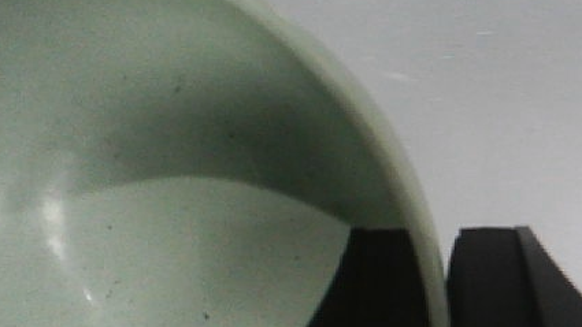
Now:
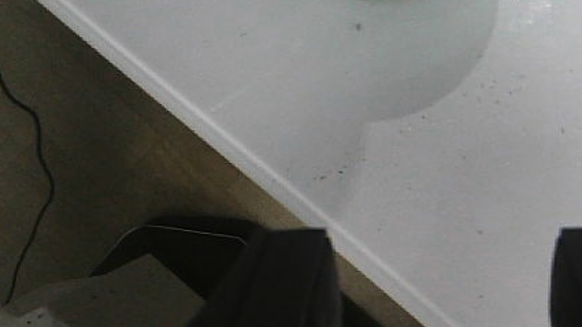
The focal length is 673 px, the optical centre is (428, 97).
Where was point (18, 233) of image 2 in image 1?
out of view
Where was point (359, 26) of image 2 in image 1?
out of view
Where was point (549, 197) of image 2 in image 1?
out of view
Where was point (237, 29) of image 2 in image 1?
out of view
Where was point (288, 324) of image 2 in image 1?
on the gripper
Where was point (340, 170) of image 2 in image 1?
out of view
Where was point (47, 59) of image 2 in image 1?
out of view
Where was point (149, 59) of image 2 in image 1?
out of view
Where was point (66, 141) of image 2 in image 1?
out of view
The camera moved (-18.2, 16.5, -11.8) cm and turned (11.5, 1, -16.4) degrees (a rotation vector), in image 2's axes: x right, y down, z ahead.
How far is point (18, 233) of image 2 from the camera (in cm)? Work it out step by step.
Match in image 1: out of view, so can't triangulate
Depth ≈ 108.5 cm
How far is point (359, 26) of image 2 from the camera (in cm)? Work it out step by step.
Match in image 1: out of view, so can't triangulate
Depth ≈ 35.5 cm
